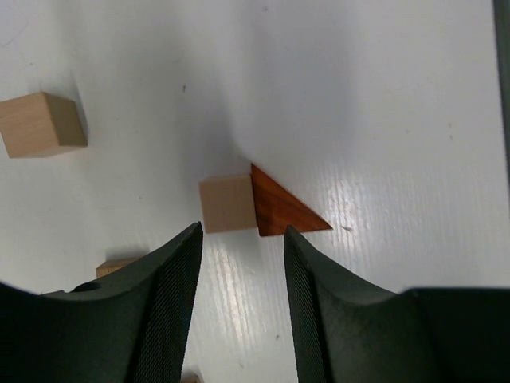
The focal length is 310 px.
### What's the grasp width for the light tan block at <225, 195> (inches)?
Around 1.1 in, I'd say.

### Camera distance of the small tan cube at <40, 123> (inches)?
Roughly 6.6 in from the viewpoint.

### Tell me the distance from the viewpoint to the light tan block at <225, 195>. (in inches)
6.8 in, roughly.

